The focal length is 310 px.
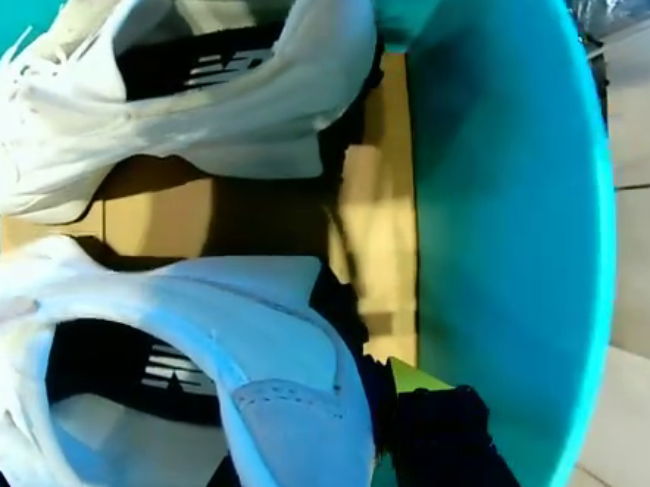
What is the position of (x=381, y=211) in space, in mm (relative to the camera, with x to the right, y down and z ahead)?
(35, -20, 191)

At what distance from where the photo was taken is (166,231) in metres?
0.179

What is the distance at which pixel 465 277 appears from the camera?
0.136 metres

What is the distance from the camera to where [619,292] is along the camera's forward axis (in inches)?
33.22

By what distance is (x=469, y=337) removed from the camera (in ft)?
0.432

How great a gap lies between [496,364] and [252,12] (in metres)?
0.196

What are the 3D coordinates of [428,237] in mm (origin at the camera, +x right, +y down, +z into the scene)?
(61, -3, 175)

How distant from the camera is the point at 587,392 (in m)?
0.062

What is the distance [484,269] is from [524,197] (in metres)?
0.039

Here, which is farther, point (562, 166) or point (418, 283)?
point (418, 283)

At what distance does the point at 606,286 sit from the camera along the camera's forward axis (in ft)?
0.197

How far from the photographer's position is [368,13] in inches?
3.30

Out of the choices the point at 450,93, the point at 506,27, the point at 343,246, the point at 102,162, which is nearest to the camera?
the point at 506,27

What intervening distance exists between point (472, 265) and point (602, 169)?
0.078 meters

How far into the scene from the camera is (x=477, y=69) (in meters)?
0.110

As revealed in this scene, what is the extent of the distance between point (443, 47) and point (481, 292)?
0.426 feet

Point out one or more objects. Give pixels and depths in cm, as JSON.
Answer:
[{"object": "shoe", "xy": [175, 86], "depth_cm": 13.5}]

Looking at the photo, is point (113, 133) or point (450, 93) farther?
point (450, 93)
